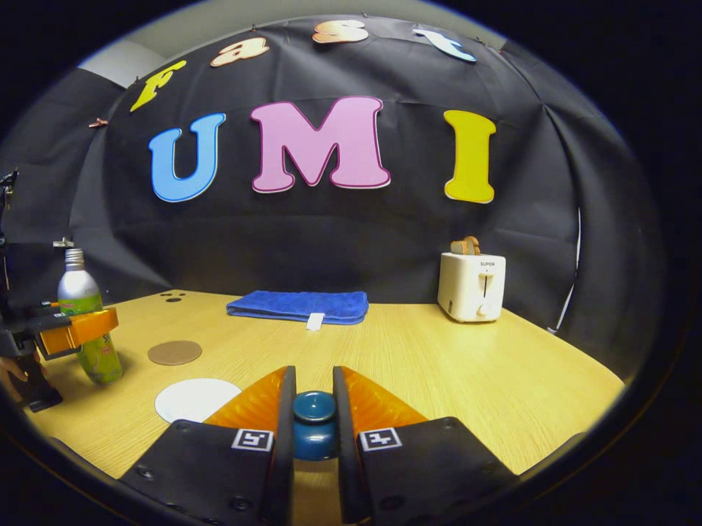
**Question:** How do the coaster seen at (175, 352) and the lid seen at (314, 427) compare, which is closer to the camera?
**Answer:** The lid

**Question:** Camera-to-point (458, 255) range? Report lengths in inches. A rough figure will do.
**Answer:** 18 inches

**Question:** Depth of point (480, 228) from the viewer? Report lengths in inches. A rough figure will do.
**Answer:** 20 inches

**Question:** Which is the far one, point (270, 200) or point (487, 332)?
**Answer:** Point (270, 200)

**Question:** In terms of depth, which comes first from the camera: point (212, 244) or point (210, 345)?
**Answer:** Point (210, 345)

